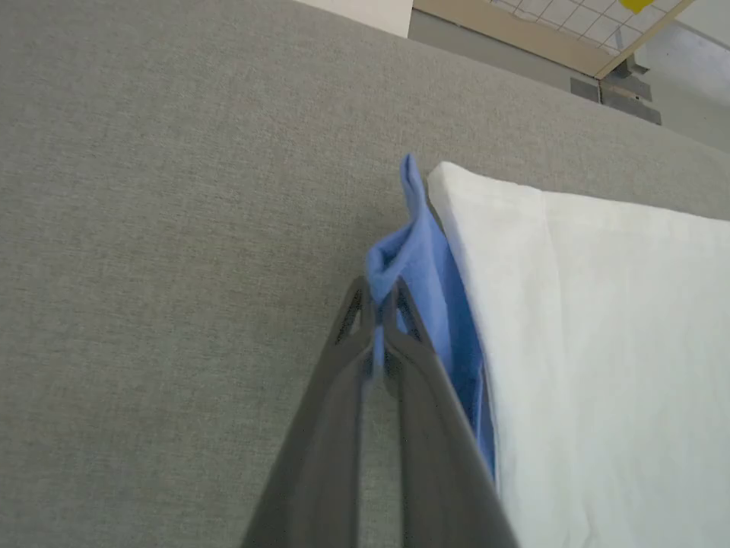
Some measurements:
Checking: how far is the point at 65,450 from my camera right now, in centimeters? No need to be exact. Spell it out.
fourteen centimetres
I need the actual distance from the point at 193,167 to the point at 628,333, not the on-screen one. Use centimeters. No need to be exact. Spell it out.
twenty-five centimetres
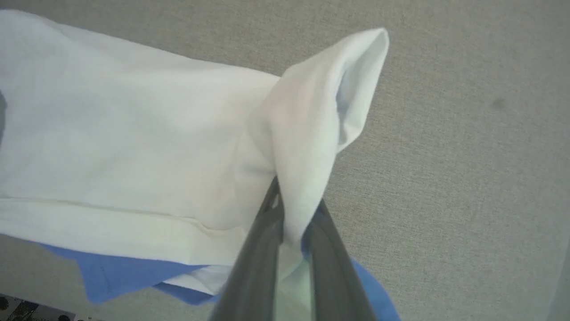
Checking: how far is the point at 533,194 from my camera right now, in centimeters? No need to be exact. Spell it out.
twenty-one centimetres
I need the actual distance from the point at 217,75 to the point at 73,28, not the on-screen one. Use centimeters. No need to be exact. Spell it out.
twelve centimetres
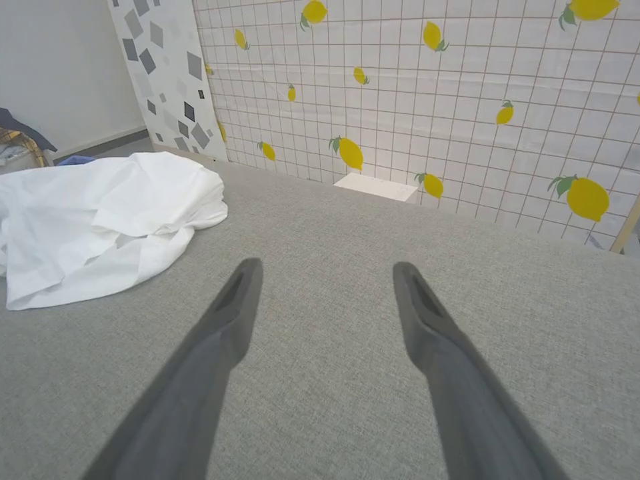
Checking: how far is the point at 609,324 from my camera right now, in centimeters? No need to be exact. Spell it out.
twenty-three centimetres
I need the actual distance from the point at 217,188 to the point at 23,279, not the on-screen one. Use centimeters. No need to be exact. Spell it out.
twenty centimetres
